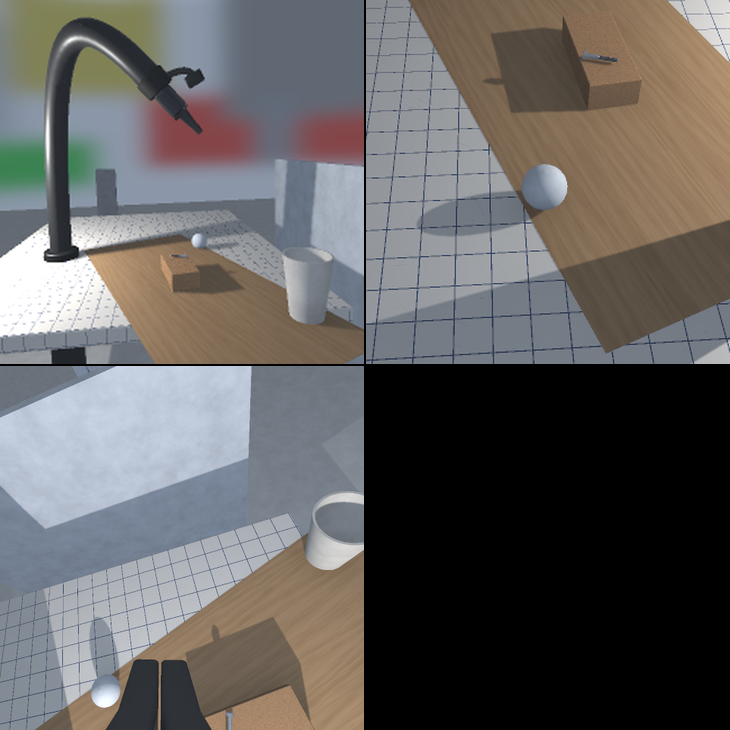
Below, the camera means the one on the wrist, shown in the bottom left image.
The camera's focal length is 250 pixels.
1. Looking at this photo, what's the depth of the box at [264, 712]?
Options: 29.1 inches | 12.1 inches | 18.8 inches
12.1 inches
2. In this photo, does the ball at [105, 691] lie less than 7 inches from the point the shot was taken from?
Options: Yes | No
No
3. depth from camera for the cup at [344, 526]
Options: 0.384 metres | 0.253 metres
0.384 metres
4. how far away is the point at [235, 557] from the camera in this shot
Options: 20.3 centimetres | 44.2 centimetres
44.2 centimetres
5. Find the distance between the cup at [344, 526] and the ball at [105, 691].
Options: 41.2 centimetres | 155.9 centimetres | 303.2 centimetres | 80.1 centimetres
41.2 centimetres
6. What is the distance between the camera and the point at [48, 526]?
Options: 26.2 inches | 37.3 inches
26.2 inches
